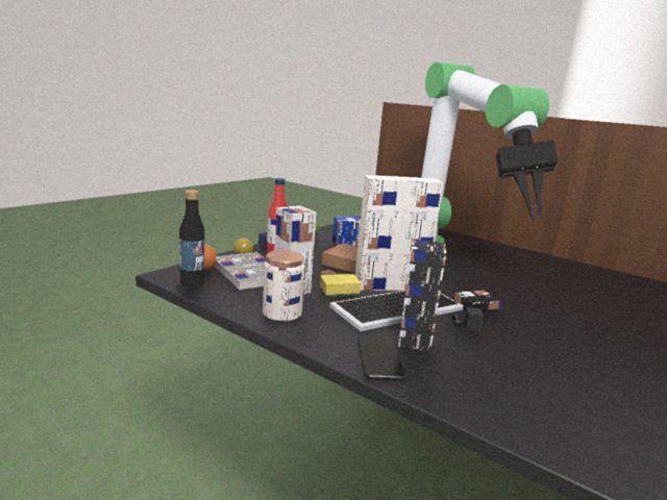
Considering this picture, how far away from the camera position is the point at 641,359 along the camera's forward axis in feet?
3.330

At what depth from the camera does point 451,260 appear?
1.556 m

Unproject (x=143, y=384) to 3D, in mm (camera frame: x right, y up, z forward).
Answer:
(-843, -598, 2147)

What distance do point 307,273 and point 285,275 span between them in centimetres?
18.2

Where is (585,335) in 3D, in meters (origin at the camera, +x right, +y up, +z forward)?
(0.574, -0.196, 1.104)

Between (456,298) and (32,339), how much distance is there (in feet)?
7.284

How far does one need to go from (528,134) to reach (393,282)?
506 mm

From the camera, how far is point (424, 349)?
0.975 m

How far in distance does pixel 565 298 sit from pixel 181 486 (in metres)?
1.353

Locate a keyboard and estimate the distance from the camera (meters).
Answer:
(383, 309), 1.113 meters

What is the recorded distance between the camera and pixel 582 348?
104.3 cm

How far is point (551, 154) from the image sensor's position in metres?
1.192

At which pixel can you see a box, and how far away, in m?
(422, 294), 0.942 m

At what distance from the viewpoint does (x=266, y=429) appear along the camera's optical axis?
193.0cm

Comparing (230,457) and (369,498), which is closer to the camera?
(369,498)

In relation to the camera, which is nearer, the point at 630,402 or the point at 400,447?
the point at 630,402

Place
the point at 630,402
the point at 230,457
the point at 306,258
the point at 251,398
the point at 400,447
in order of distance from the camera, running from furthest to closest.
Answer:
the point at 251,398 → the point at 400,447 → the point at 230,457 → the point at 306,258 → the point at 630,402

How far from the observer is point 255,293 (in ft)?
3.885

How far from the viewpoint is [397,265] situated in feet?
4.106

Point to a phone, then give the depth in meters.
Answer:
(380, 357), 0.921 meters
